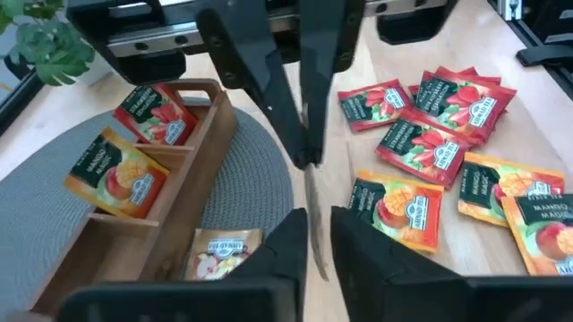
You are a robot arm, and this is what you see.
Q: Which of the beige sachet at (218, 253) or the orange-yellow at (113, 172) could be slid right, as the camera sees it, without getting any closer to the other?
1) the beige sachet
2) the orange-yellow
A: 1
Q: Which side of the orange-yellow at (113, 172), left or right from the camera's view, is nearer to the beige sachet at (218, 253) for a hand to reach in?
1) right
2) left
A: 1
